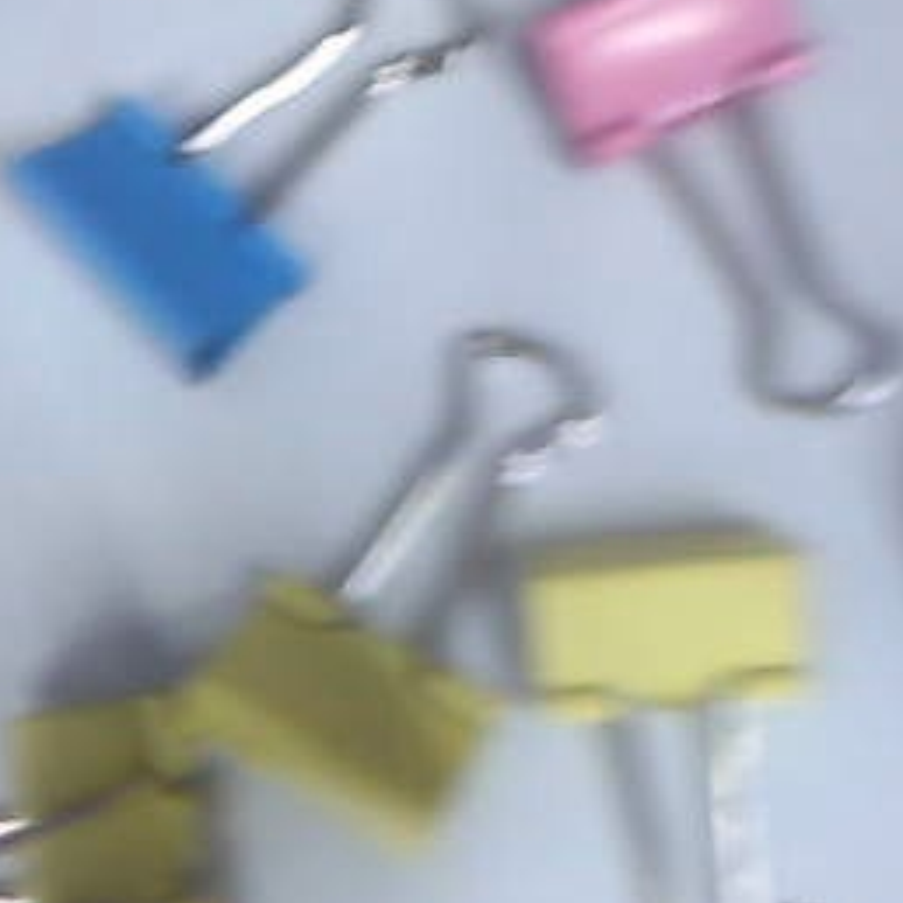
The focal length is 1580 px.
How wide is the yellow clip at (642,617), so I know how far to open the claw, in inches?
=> 0.6 inches
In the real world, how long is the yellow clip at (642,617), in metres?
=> 0.026 metres
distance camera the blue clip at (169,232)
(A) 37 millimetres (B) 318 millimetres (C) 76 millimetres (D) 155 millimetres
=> (D)
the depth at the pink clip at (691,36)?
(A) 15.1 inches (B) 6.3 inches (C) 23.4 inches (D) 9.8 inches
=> (B)
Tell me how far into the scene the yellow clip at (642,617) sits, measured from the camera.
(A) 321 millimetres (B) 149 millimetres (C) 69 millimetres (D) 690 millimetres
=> (B)
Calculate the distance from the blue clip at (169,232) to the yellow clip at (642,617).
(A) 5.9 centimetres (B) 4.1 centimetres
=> (A)
